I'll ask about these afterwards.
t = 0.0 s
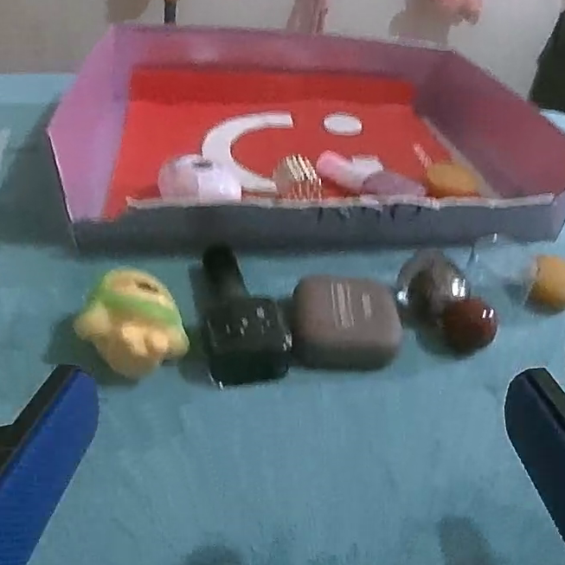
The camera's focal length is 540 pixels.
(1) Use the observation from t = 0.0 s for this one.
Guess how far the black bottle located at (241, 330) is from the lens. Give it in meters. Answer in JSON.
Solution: {"answer_m": 0.215}
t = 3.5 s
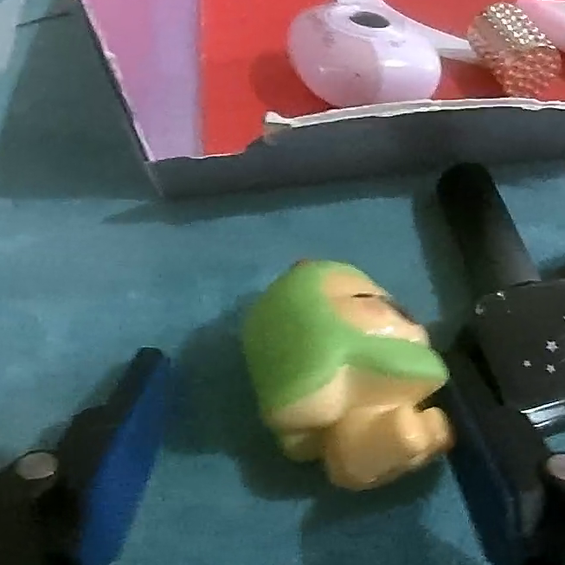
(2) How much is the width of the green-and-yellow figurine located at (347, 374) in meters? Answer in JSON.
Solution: {"answer_m": 0.035}
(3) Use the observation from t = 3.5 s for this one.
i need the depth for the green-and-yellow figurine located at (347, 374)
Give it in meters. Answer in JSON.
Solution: {"answer_m": 0.092}
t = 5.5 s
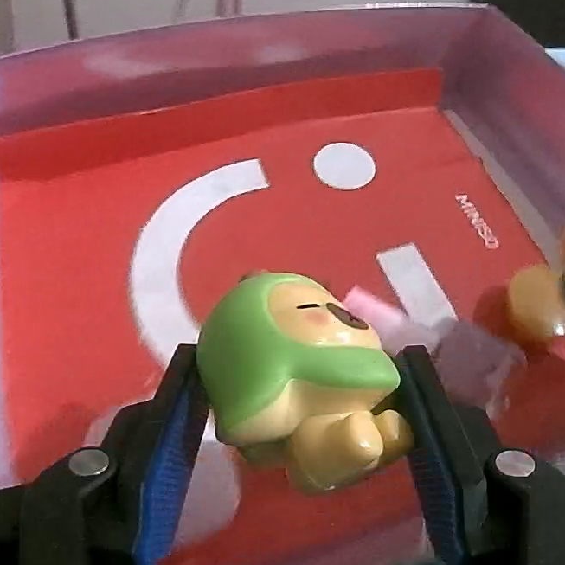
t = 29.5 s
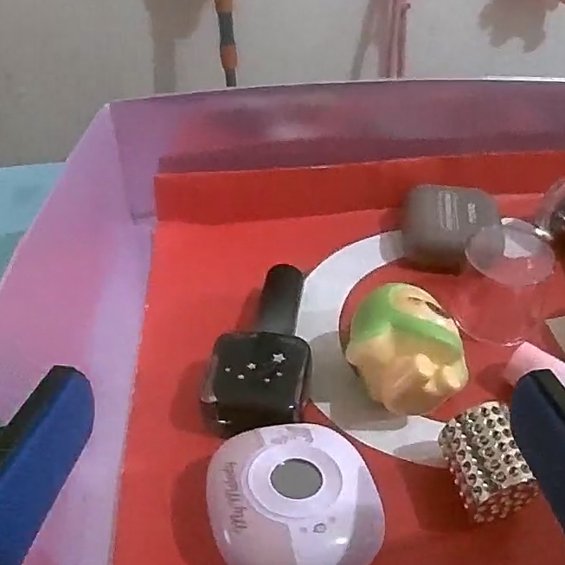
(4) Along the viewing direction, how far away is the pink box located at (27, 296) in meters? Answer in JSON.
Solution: {"answer_m": 0.145}
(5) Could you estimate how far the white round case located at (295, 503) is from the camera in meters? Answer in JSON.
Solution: {"answer_m": 0.122}
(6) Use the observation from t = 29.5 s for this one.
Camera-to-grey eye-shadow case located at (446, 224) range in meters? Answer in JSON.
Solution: {"answer_m": 0.240}
